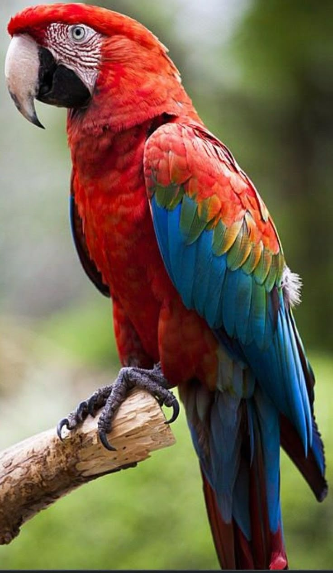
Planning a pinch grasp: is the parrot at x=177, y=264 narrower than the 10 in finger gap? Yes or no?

Yes

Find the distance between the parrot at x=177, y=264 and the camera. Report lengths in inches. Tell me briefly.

It's roughly 46.9 in from the lens.

